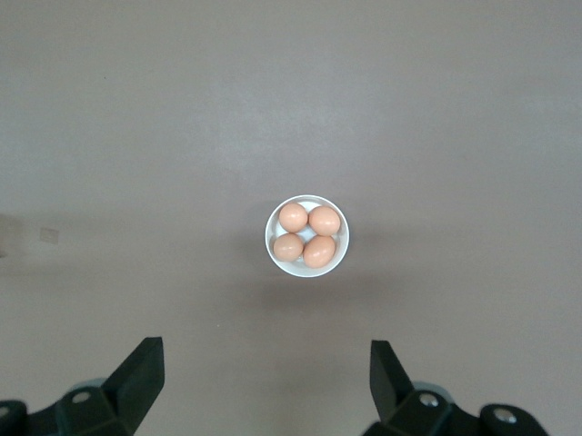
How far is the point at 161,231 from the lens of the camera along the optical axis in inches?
21.68

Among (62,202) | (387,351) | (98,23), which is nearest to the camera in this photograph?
(387,351)

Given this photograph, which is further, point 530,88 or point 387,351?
point 530,88

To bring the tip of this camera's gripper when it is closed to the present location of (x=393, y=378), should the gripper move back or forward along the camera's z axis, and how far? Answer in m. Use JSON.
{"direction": "back", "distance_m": 0.047}

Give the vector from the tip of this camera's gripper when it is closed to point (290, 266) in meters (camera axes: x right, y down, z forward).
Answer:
(0.007, 0.009, 0.350)

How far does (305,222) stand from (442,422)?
41.2 cm

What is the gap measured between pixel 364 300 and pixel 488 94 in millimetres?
365

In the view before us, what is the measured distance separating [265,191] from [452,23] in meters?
0.37

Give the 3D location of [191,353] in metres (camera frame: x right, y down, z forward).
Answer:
(-0.167, 0.221, 0.576)

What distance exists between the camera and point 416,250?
0.55 metres

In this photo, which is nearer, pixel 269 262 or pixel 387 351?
pixel 387 351

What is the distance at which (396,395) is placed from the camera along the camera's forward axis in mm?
113

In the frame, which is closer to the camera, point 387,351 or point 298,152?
point 387,351

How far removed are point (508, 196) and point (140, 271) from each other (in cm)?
58.8

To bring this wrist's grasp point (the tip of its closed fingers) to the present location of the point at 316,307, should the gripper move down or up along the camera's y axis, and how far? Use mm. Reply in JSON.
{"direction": "down", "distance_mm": 81}

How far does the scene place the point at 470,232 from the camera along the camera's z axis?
1.789 feet

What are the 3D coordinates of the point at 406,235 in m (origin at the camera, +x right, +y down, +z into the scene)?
(0.175, 0.025, 0.547)

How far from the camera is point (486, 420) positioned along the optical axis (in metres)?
0.10

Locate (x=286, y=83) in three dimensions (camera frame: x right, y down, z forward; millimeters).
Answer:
(-9, -202, 520)

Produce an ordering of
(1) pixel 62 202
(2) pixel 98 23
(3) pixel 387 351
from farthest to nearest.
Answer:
(1) pixel 62 202 > (2) pixel 98 23 > (3) pixel 387 351

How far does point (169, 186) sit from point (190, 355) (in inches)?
10.94

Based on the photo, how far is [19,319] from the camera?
22.48 inches

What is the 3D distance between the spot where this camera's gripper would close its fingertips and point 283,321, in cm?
41.6

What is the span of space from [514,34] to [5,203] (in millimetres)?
814

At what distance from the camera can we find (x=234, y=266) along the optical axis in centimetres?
55.6

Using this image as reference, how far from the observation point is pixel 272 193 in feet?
1.77

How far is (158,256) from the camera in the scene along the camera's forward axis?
1.823ft
